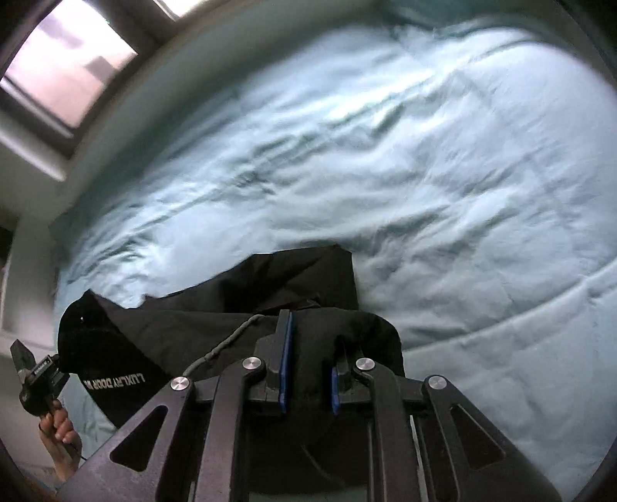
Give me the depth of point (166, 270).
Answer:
15.4 inches
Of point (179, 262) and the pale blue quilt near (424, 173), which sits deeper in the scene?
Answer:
Point (179, 262)
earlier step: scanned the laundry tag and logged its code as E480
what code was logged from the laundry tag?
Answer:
it was E480
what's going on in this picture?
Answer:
a gripper is holding a piece of black fabric over a pale blue quilted cover, with a hand holding another dark device at the left edge.
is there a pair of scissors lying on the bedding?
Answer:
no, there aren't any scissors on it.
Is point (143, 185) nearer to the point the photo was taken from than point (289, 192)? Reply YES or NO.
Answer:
NO
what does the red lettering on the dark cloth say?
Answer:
the lettering is white, and it looks like "luxury door" something
